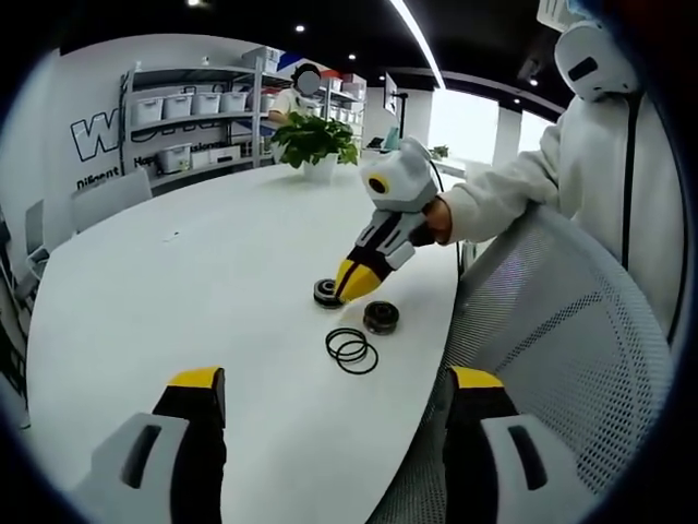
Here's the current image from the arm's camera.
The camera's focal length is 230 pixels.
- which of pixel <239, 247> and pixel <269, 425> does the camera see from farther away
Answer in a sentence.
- Pixel <239, 247> lies farther out.
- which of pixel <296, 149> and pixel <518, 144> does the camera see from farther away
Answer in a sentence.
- Pixel <518, 144> lies farther out.
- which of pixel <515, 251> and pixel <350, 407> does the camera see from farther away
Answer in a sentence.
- Pixel <515, 251> lies farther out.
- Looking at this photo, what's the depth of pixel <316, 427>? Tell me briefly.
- Somewhere near 164 millimetres.
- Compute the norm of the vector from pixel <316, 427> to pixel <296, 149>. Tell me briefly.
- Roughly 923 millimetres in a straight line.
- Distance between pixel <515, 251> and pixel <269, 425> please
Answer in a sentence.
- It comes to 375 millimetres.
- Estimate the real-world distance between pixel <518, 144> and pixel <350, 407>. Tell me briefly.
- ~6131 millimetres
